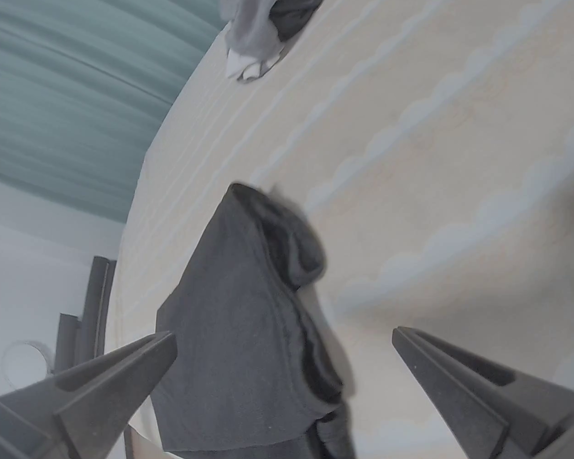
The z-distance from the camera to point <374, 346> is 11 cm.
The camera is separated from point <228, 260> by 20 cm.
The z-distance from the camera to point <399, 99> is 14 cm.
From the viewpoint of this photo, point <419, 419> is 8 cm away.
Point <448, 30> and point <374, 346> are 21 cm apart.
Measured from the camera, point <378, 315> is 12 cm away.
